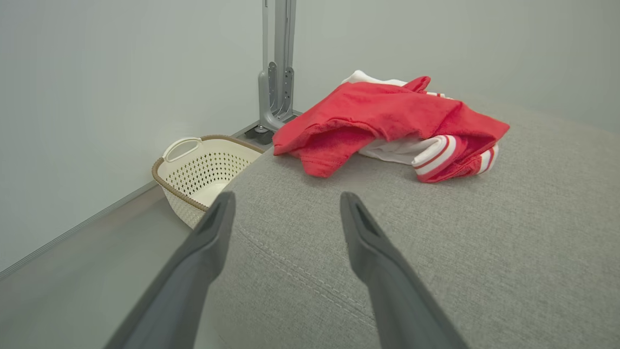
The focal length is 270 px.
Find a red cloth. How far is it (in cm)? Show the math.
Pixel: (369, 111)
Edge pixels: (289, 122), (504, 133)
Span in pixels = sqrt((504 - 289)**2 + (133 - 122)**2) = 215 px
Physical span ~ 20.8 cm
Depth = focal length * physical span / span in pixels = 270 * 20.8 / 215 = 26.1 cm
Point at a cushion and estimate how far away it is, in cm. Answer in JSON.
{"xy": [507, 234], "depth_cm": 21.1}
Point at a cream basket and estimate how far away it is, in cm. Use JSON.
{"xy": [194, 175], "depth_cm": 73.9}
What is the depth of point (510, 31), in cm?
59.5
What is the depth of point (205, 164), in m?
0.756
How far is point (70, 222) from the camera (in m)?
0.543
